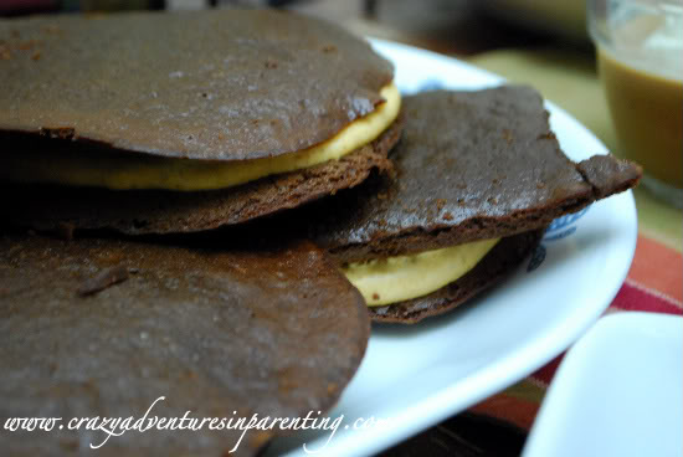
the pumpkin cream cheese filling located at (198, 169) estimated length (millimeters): 87
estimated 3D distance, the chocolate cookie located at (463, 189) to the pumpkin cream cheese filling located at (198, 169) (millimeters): 59
